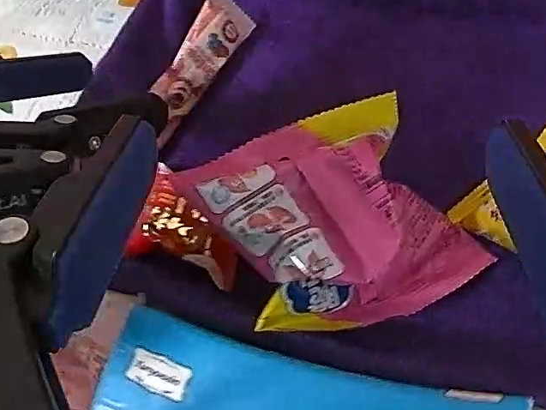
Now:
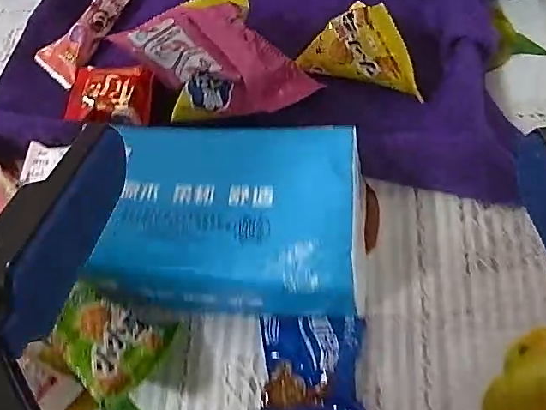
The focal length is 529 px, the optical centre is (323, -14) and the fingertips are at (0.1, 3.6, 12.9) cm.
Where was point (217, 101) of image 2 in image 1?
[330, 302]
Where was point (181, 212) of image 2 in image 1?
out of view
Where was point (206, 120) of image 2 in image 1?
[310, 332]
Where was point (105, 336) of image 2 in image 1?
out of view
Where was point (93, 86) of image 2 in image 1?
[158, 208]
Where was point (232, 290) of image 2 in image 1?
out of view
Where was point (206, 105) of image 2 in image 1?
[312, 308]
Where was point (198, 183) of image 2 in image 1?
out of view
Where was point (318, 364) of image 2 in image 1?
out of view
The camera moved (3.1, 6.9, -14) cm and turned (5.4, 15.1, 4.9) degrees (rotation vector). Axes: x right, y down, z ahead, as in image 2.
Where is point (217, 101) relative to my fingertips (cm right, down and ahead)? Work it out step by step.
Same point in image 1: (330, 302)
Lens distortion: too large to triangulate
Depth by eye ≈ 29.4 cm
Right of the camera ≈ -6.1 cm
Down from the camera ≈ 6.6 cm
From the fingertips = (right, down, depth) − fingertips = (-6.1, 6.6, 29.4) − (0.1, 3.6, 12.9) = (-6.2, 3.0, 16.5) cm
Would closing now pinch that exact spot? no
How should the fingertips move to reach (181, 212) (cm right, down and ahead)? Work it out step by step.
Same point in image 1: out of view, so can't triangulate
Depth by eye ≈ 22.9 cm
Right of the camera ≈ -6.8 cm
Down from the camera ≈ 10.8 cm
From the fingertips = (right, down, depth) − fingertips = (-6.8, 10.8, 22.9) − (0.1, 3.6, 12.9) = (-6.9, 7.2, 10.0) cm
Would closing now pinch that exact spot? no
